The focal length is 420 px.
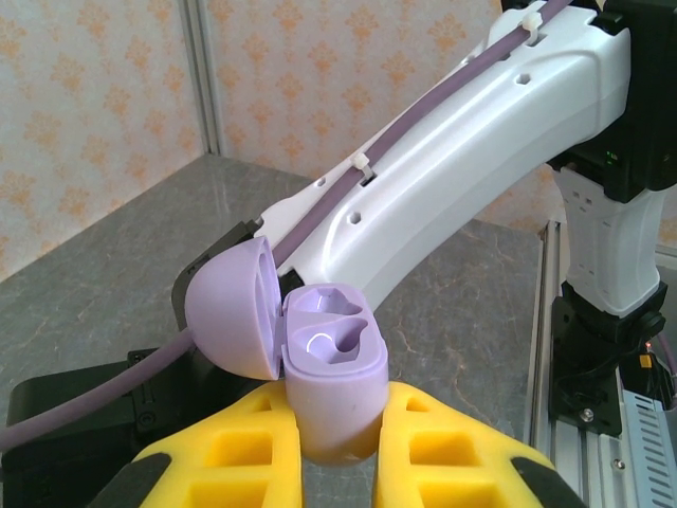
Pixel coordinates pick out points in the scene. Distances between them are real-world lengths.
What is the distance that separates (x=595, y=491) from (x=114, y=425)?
43.1cm

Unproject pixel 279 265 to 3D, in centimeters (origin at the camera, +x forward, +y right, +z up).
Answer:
(18.1, -2.3, -0.4)

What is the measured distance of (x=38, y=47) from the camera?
0.58m

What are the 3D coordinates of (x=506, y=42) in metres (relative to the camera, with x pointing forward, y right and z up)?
(0.185, 0.077, 0.095)

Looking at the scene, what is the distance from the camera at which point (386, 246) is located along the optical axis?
0.596 ft

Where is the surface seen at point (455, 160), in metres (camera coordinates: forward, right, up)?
(0.174, 0.051, 0.040)

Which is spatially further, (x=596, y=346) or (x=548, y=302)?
(x=548, y=302)

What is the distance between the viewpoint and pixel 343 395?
7.0cm

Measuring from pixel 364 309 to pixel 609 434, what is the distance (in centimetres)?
47.9

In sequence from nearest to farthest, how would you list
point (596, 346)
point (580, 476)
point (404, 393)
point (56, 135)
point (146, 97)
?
point (404, 393), point (580, 476), point (596, 346), point (56, 135), point (146, 97)

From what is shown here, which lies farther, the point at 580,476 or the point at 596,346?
the point at 596,346

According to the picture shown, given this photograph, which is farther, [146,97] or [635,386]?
[146,97]

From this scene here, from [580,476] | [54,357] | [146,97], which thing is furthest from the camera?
[146,97]

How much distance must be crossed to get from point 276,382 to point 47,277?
2.129 feet

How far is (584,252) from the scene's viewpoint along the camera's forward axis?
0.35 metres

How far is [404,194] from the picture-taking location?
174 millimetres

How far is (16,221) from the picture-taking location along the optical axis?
610mm

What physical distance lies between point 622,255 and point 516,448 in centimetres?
32.8

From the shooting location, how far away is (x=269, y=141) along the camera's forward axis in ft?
2.97

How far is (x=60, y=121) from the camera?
63.2 centimetres

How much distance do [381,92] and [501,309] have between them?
1.412 ft

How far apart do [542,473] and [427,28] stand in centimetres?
72.5

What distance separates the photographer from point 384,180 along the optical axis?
179 mm
